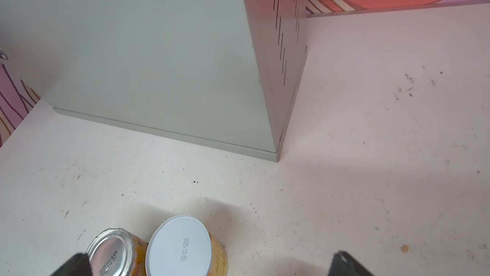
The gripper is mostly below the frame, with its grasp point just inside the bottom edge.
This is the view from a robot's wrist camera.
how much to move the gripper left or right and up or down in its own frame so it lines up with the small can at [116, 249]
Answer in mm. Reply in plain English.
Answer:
The sideways and vertical offset from the gripper's axis to the small can at [116, 249] is 99 mm to the left and 149 mm down.
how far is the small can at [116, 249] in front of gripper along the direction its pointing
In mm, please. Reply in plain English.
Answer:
The remaining forward travel before the fingers are even with the small can at [116, 249] is 126 mm.
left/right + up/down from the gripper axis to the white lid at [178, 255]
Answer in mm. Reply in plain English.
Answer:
The in-plane displacement from the gripper axis to the white lid at [178, 255] amounts to 30 mm to the left and 145 mm down.
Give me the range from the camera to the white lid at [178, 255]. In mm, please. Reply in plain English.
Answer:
Along the camera's viewing axis, the white lid at [178, 255] is 262 mm out.
